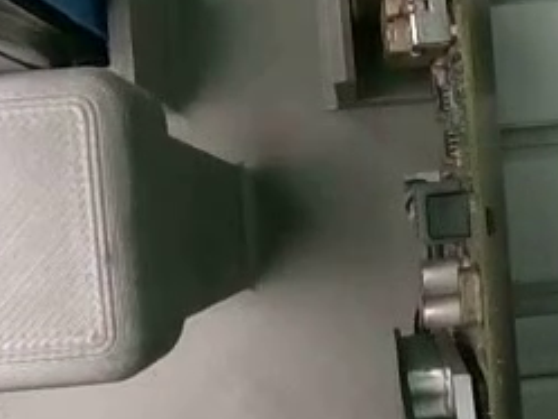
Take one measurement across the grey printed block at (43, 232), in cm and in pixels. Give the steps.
Real size ≈ 2.8 cm
Edge pixels: (27, 74), (59, 386)
Size in the image = √((59 - 27)² + (386 - 74)²) = 314 px
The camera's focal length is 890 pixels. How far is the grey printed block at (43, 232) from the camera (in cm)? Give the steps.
Distance from the camera = focal length × real size / size in the image = 890 × 2.8 / 314 = 7.9 cm
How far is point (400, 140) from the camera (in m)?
0.22
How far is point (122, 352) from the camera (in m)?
0.08
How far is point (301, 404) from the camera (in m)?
0.22
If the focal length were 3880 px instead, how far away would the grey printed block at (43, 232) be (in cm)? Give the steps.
Distance from the camera = focal length × real size / size in the image = 3880 × 2.8 / 314 = 34.6 cm
